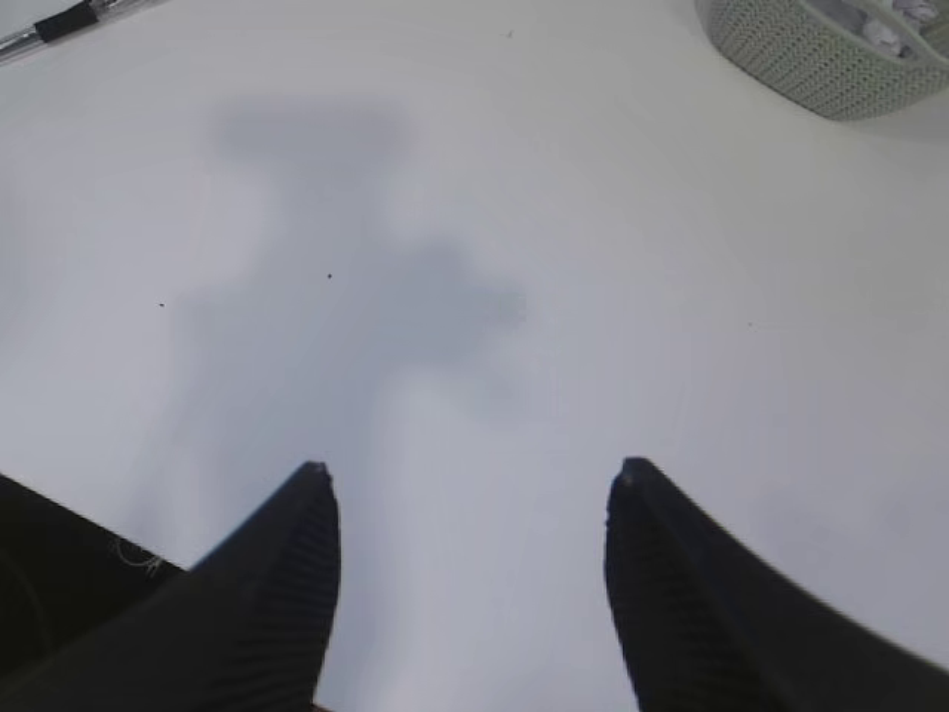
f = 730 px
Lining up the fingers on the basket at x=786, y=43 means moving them 0.181 m right and 0.049 m up.
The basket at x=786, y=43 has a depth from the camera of 0.404 m.
